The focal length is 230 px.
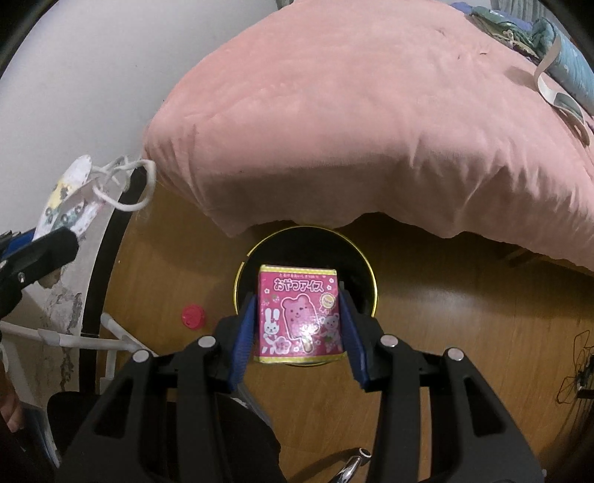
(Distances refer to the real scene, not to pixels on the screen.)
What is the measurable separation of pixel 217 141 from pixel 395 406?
1.180 feet

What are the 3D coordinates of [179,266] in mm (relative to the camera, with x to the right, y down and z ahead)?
(-416, 79, 726)

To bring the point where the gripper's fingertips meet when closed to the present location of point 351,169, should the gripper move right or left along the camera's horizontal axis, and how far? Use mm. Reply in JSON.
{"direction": "right", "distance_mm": 66}

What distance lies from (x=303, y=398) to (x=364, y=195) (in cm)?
54.4

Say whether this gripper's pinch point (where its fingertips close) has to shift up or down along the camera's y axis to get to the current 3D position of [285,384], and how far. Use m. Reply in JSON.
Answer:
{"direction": "down", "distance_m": 0.355}

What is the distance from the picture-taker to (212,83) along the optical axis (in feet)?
1.196

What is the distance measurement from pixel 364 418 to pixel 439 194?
1.939 ft

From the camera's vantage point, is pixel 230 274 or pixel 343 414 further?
pixel 230 274

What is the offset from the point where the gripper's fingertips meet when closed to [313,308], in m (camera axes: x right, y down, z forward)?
(0.007, -0.004, -0.018)

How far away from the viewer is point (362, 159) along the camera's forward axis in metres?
0.257

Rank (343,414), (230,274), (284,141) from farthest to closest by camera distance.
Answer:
1. (230,274)
2. (343,414)
3. (284,141)

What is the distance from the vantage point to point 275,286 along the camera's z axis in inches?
4.46

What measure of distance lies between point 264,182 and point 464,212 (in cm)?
32.2

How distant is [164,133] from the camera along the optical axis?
13.52 inches

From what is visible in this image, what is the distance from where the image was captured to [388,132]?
23.6 cm

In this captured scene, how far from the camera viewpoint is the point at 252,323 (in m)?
0.104

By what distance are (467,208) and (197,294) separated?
0.748 m

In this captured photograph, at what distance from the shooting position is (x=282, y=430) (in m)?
0.496

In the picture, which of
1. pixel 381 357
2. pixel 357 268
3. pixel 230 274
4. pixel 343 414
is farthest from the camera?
pixel 230 274

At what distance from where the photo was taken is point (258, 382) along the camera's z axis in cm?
55.9

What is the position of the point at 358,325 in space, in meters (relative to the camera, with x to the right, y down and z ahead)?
(0.026, 0.035, 0.091)

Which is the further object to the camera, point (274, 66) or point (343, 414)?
point (343, 414)

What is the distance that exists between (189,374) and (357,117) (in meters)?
0.301

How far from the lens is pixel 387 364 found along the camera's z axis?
6.9 cm

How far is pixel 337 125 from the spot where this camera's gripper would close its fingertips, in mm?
229

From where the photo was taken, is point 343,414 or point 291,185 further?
point 343,414

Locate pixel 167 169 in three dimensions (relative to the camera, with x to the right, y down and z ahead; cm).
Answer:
(-26.4, -15.0, 39.0)
